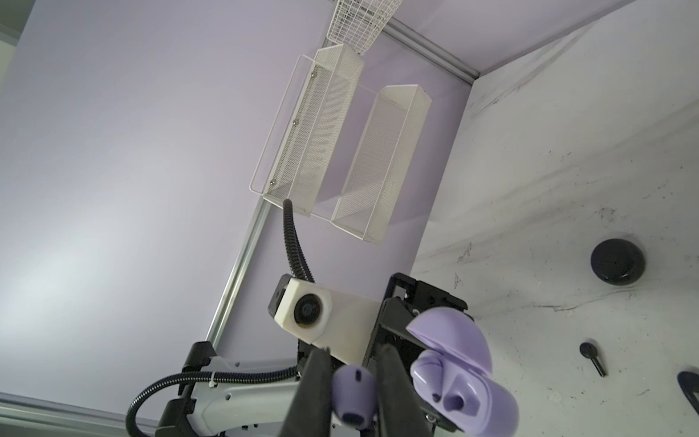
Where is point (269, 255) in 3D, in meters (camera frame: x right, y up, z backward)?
(-0.191, -0.078, -0.722)

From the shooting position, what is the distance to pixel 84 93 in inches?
23.70

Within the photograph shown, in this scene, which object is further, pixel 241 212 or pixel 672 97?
pixel 241 212

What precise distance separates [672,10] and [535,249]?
0.339m

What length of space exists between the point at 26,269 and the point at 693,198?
1.051 meters

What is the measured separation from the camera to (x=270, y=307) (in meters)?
0.232

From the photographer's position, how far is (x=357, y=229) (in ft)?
2.415

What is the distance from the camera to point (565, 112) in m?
0.474

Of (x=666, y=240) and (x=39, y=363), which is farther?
(x=39, y=363)

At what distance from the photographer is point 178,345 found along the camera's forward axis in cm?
69.4

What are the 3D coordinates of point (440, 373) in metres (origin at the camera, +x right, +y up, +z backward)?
(0.041, -0.065, -0.142)

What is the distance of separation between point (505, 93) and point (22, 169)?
100.2 cm

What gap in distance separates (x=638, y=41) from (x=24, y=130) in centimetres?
106.8

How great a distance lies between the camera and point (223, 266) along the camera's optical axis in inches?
27.51

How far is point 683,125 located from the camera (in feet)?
1.067

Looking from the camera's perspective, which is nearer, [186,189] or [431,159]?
[186,189]

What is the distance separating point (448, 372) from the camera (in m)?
0.139
